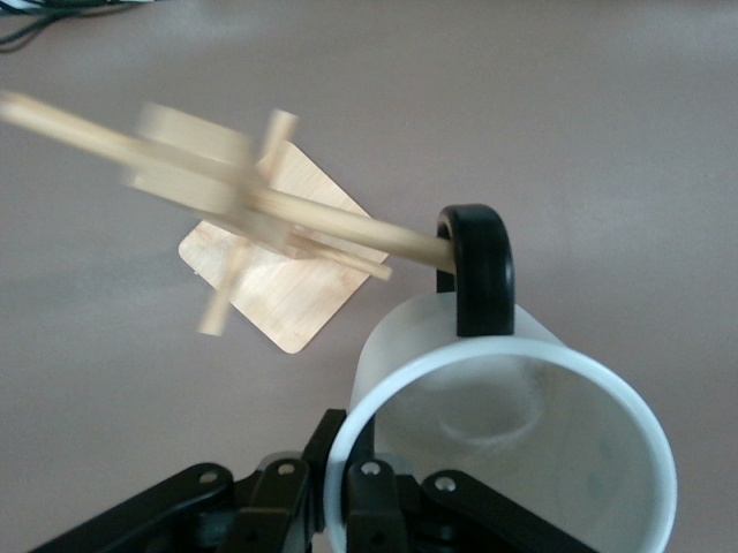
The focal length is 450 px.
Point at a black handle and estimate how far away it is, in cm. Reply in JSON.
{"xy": [482, 282], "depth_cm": 11.8}
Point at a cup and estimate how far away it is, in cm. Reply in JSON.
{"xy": [519, 411], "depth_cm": 19.4}
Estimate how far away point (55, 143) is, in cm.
44.1
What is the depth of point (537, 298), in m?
0.492
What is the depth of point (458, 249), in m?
0.121
